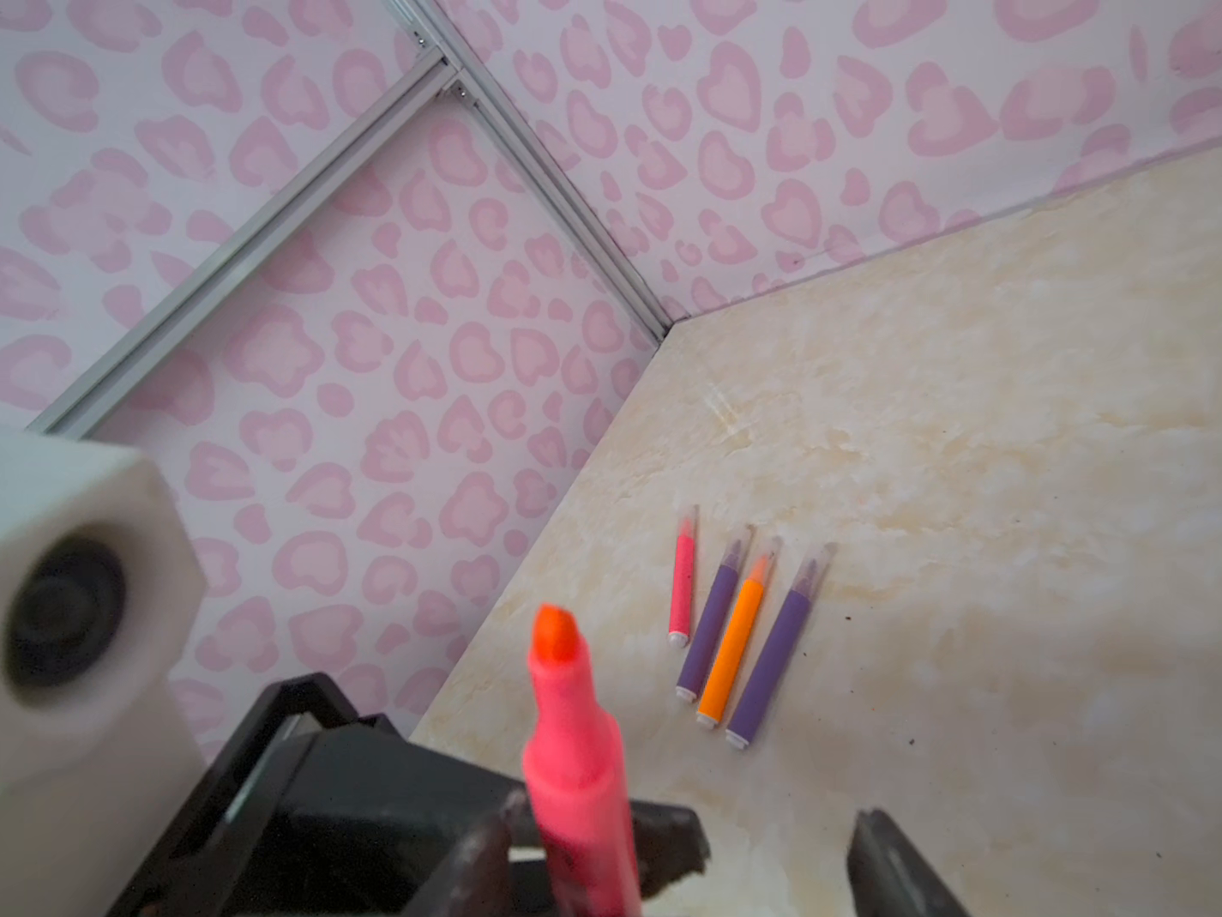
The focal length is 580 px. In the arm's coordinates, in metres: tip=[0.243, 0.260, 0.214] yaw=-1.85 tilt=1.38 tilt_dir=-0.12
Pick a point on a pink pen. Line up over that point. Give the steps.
Pink pen: at (571, 752)
Going straight down, the gripper lands at: (671, 845)
Gap right in the picture ≈ 0.005 m, after correcting for the viewing angle (in raw pixels, the point is left of the landing spot)
Gap up in the picture ≈ 0.000 m
Picture right, in the arm's axes = (cos(yaw), sin(yaw)) = (cos(-1.85), sin(-1.85)) = (-0.276, -0.961)
Picture up, in the arm's axes = (-sin(yaw), cos(yaw)) = (0.961, -0.276)
Move = gap right · picture right + gap up · picture up = 0.005 · (-0.276, -0.961) + 0.000 · (0.961, -0.276) = (-0.001, -0.005) m
Goal = tip + move = (0.243, 0.260) + (-0.001, -0.005) = (0.242, 0.255) m
Distance to move = √((-0.001)² + (-0.005)²) = 0.005 m
Lined up before the move (within 0.02 m)? 0.005 < 0.02, so yes
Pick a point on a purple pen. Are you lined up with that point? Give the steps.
Purple pen: at (794, 612)
Going straight down, the gripper lands at: (671, 845)
Gap right in the picture ≈ -0.054 m, after correcting for the viewing angle (in raw pixels, the point is right of the landing spot)
Gap up in the picture ≈ 0.203 m
Picture right, in the arm's axes = (cos(yaw), sin(yaw)) = (cos(-1.85), sin(-1.85)) = (-0.276, -0.961)
Picture up, in the arm's axes = (-sin(yaw), cos(yaw)) = (0.961, -0.276)
Move = gap right · picture right + gap up · picture up = -0.054 · (-0.276, -0.961) + 0.203 · (0.961, -0.276) = (0.210, -0.004) m
Goal = tip + move = (0.243, 0.260) + (0.210, -0.004) = (0.453, 0.256) m
Distance to move = √(0.210² + (-0.004)²) = 0.210 m
Lined up (within 0.02 m)? 0.210 ≥ 0.02, so no
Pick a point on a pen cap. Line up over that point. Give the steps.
Pen cap: at (822, 552)
Going straight down, the gripper lands at: (671, 845)
Gap right in the picture ≈ -0.026 m, after correcting for the viewing angle (in raw pixels, the point is right of the landing spot)
Gap up in the picture ≈ 0.241 m
Picture right, in the arm's axes = (cos(yaw), sin(yaw)) = (cos(-1.85), sin(-1.85)) = (-0.276, -0.961)
Picture up, in the arm's axes = (-sin(yaw), cos(yaw)) = (0.961, -0.276)
Move = gap right · picture right + gap up · picture up = -0.026 · (-0.276, -0.961) + 0.241 · (0.961, -0.276) = (0.239, -0.042) m
Goal = tip + move = (0.243, 0.260) + (0.239, -0.042) = (0.482, 0.218) m
Distance to move = √(0.239² + (-0.042)²) = 0.243 m
Lined up before the move (within 0.02 m)? 0.243 ≥ 0.02, so no
